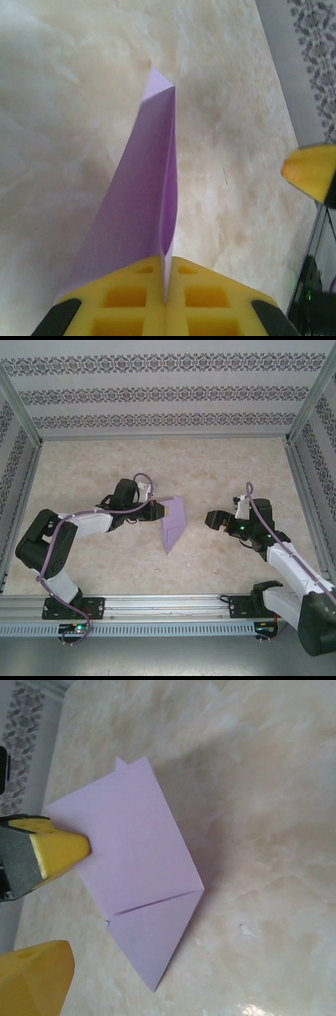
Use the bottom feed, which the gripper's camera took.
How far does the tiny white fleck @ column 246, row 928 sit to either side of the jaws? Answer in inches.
right by 1.1

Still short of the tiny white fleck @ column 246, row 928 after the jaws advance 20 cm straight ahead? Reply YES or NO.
NO

